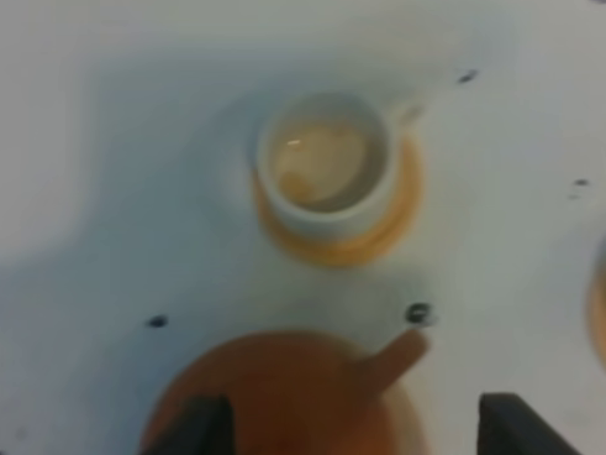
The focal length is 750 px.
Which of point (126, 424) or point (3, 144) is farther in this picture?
point (3, 144)

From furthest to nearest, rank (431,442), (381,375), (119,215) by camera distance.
(119,215)
(431,442)
(381,375)

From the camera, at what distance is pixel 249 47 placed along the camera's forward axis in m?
0.344

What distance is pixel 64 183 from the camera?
1.095 feet

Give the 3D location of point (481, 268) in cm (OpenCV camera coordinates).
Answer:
(7.4, 1.7, 30.7)

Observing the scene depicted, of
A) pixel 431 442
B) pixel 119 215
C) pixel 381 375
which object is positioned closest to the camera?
pixel 381 375

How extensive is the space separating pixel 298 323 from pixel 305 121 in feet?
0.270

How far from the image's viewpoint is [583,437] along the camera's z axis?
0.286 meters

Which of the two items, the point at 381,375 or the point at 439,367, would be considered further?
the point at 439,367

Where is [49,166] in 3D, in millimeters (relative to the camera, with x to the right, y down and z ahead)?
(-110, -27, 337)

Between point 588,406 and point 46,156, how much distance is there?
25.0cm

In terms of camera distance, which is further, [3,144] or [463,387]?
[3,144]

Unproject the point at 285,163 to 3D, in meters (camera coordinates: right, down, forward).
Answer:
(-0.007, -0.027, 0.314)

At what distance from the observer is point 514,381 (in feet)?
0.966

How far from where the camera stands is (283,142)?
0.997 feet

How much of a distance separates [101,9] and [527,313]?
23.5 cm

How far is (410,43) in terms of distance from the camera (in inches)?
13.30

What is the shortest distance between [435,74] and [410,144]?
36 millimetres

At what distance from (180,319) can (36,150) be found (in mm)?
101

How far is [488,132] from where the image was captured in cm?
32.3

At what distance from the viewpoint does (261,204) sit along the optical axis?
0.321 m

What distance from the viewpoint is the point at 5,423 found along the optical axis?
0.307 metres
